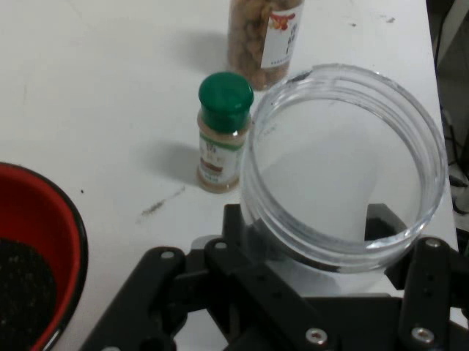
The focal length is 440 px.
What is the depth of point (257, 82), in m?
0.414
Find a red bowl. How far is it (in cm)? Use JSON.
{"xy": [39, 217], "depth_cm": 29.5}
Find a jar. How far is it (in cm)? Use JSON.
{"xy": [262, 32], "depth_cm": 36.9}
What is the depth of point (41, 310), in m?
0.284
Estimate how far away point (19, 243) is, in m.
0.309
